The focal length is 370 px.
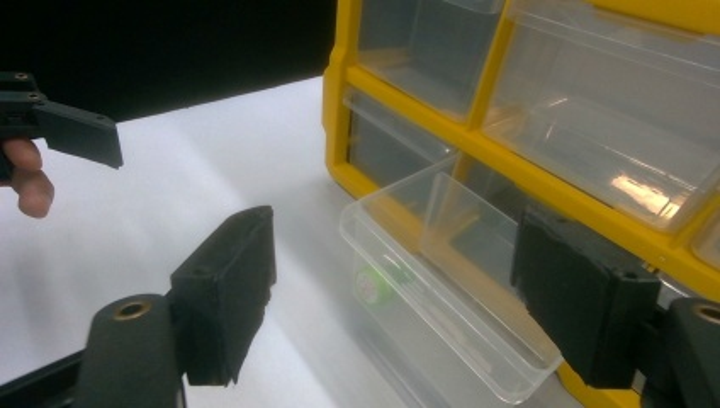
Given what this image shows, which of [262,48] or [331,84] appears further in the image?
[262,48]

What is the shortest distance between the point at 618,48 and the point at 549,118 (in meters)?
0.050

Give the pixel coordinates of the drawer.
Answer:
[442,274]

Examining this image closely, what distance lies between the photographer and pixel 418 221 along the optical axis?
0.257 meters

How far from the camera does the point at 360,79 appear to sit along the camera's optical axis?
293 millimetres

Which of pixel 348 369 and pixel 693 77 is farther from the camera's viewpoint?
pixel 348 369

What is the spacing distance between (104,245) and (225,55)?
28.8 cm

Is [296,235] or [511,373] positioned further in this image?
[296,235]

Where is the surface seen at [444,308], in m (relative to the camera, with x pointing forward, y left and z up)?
(0.156, -0.036, -0.044)

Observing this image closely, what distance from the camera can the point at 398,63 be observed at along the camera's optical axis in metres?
0.267

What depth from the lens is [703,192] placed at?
0.525ft

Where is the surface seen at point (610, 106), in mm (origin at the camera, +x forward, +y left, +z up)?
(177, -121, 47)

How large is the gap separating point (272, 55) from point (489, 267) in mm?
423

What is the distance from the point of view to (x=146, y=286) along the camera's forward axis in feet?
0.869

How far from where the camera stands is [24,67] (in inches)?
14.35

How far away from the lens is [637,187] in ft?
0.587

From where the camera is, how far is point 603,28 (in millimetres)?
158

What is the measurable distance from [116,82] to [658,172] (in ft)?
1.626
